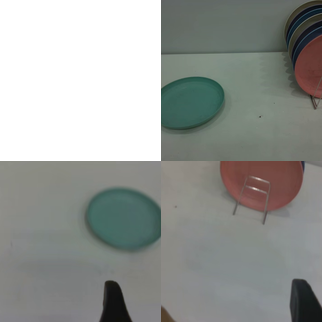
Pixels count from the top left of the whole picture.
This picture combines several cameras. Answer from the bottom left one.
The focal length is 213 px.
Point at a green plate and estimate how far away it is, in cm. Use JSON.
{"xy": [126, 218], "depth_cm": 55.3}
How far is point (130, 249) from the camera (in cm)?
50.9
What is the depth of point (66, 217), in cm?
53.9
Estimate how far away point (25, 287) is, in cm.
43.9
